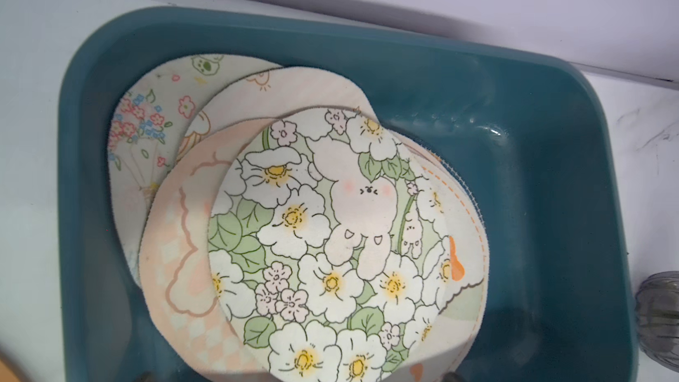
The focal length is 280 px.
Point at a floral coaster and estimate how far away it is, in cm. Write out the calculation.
Location: (327, 231)
Edge pixels: (240, 338), (415, 163)
Size in the image = sqrt((415 - 240)^2 + (338 - 163)^2) = 247 px
True size: about 17.3 cm
Depth = focal length * true size / size in the image = 280 * 17.3 / 247 = 19.6 cm
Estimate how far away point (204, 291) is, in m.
0.178
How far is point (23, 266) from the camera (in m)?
0.167
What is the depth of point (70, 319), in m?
0.109
